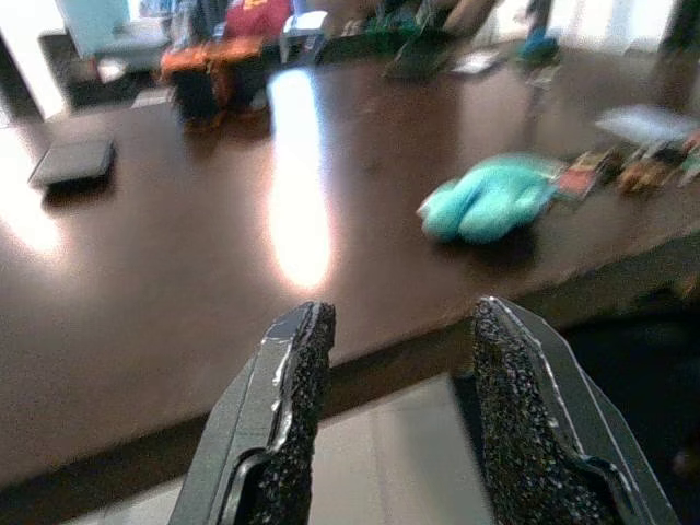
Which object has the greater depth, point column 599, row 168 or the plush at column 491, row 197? Point column 599, row 168.
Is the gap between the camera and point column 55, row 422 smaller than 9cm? No.
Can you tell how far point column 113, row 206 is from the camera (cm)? Roughly 43.2cm.
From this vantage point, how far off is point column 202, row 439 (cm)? Roughly 7.1cm.
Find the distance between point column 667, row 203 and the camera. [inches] Roughly 13.3in.
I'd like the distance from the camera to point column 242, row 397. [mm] Roughly 77mm.
